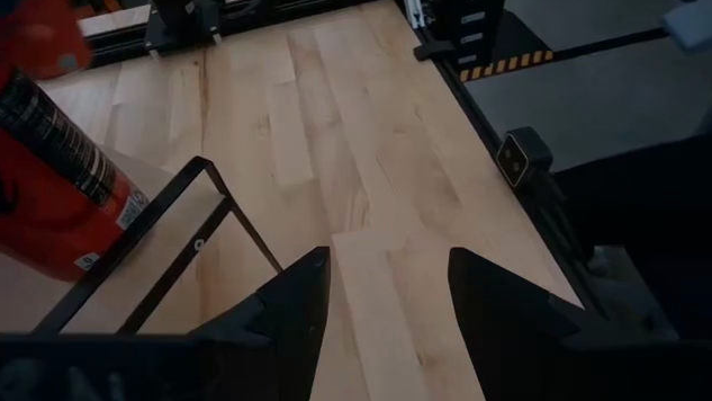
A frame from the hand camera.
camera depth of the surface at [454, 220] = 37 centimetres.
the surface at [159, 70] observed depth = 58 centimetres.
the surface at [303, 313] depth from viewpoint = 7 centimetres.
